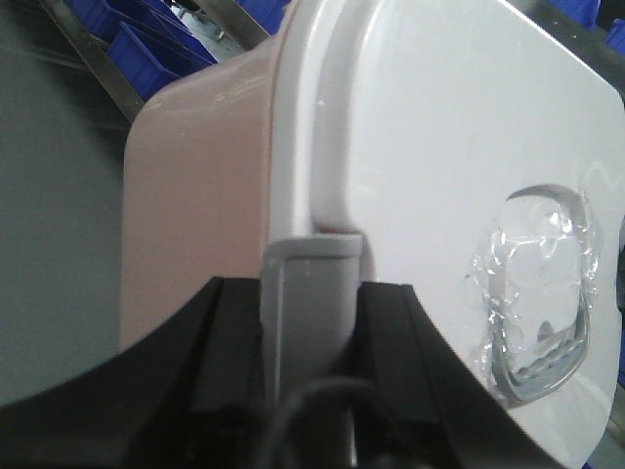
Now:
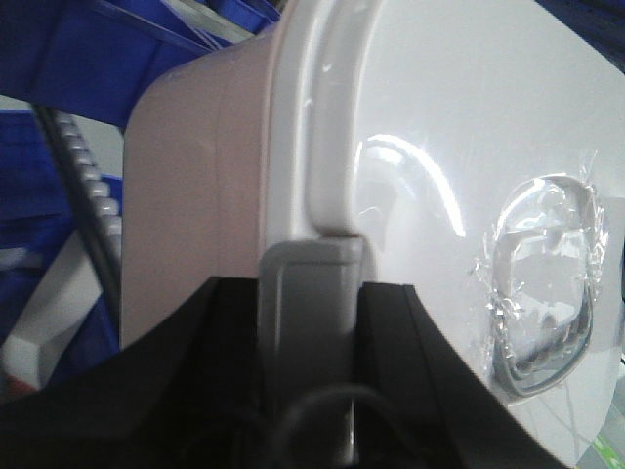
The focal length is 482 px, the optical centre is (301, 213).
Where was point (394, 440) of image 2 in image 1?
[392, 438]
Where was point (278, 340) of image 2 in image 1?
[279, 342]
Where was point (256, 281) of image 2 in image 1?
[258, 280]
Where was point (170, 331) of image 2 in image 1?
[172, 332]
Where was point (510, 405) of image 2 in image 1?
[510, 411]
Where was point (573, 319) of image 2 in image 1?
[570, 326]
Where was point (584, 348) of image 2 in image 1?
[581, 355]
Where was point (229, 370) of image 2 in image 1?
[231, 370]
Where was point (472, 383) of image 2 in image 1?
[469, 383]
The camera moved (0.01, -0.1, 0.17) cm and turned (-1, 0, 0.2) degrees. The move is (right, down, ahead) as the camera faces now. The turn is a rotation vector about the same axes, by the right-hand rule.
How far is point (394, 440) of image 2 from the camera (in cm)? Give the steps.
In image 1: (392, 438)
Lens distortion: small
Corrected for the turn = (392, 438) rotated by (1, 0, -0.2) degrees = (392, 428)
Shift in y = 428 − 440 = -12 px
Pixels from centre = 428 − 213 = 215 px
Depth = (focal length × move down − pixels from centre × move ahead) / shift = (482 × (-0.1) − 215 × 0.17) / (-12) = (-48.2 − 36.55) / (-12) = -84.75 / (-12) = 7.1 cm
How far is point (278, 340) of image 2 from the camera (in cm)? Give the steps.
In image 1: (279, 342)
Lens distortion: small
Corrected for the turn = (279, 342) rotated by (1, 0, -0.2) degrees = (280, 333)
Shift in y = 333 − 340 = -7 px, too small to triangulate
Depth by eye ≈ 9.9 cm
